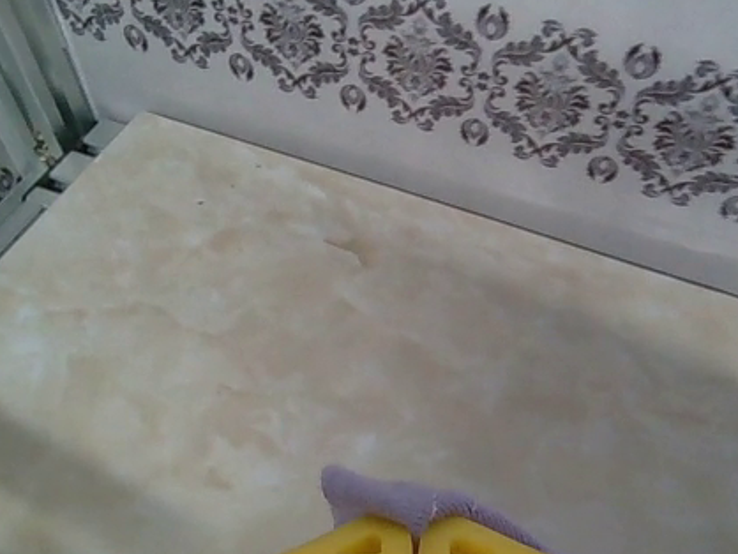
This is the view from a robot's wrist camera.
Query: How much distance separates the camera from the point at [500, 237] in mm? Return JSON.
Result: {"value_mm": 335}
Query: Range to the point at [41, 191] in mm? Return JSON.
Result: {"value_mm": 380}
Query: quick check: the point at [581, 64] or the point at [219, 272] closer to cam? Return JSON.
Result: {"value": "point at [581, 64]"}
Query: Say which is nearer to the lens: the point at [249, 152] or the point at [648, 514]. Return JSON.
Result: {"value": "point at [648, 514]"}
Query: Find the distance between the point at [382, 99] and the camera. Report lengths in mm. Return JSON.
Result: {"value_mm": 325}
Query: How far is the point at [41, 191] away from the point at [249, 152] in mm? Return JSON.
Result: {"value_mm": 114}
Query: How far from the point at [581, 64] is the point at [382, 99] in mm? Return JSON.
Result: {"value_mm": 95}
